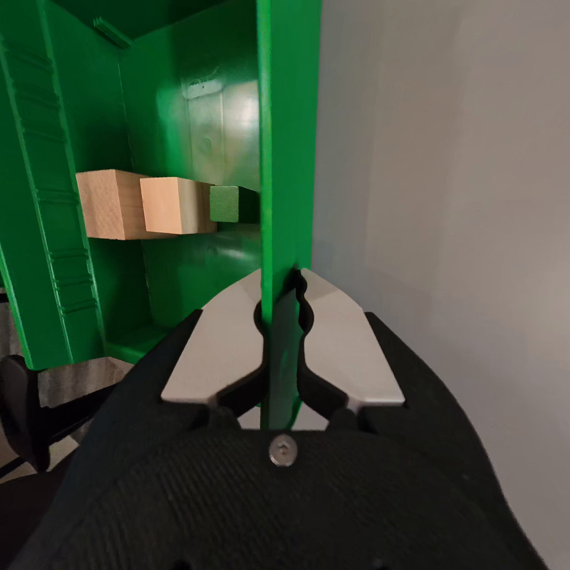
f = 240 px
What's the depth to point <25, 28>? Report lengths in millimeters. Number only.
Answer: 150
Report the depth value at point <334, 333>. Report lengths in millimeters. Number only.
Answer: 86
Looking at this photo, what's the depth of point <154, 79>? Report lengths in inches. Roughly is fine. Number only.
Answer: 7
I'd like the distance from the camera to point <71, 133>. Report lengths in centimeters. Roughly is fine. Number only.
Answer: 18
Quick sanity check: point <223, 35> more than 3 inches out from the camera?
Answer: yes
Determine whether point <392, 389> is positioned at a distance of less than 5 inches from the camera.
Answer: yes
